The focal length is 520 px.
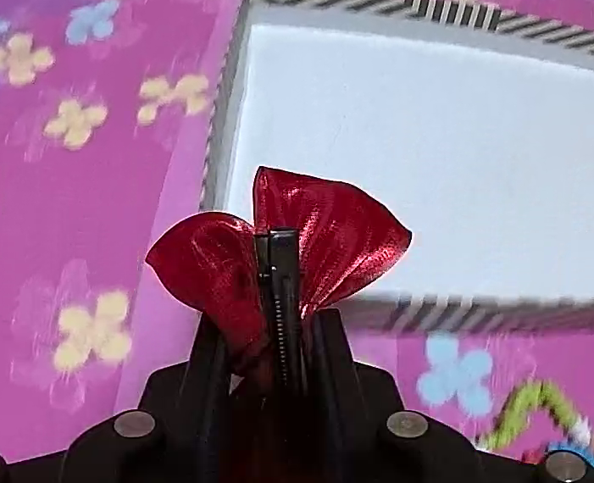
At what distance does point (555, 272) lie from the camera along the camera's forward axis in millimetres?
244

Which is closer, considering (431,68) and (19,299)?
(19,299)

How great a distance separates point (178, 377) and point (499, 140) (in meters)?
0.257

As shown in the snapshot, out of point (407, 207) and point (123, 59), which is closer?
point (407, 207)

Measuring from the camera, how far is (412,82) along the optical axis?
1.022ft

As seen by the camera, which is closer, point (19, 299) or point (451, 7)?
point (19, 299)

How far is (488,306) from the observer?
0.630ft

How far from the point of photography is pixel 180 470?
0.072m

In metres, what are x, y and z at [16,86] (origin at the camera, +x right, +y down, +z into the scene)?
(-0.177, -0.095, 0.284)

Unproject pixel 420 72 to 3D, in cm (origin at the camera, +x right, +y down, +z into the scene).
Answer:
(8.1, -10.8, 31.8)

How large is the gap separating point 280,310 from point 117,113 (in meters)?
0.217

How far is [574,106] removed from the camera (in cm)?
31.9

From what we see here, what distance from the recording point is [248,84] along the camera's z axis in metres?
0.297

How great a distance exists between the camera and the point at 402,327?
0.211 metres

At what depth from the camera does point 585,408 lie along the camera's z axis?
0.206 m

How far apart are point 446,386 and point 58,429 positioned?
0.524 ft

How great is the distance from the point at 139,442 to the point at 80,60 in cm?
29.5

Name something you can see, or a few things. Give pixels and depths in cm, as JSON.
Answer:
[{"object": "striped box", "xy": [450, 17], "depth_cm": 32.1}, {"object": "red satin hair bow", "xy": [316, 241], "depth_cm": 12.3}]
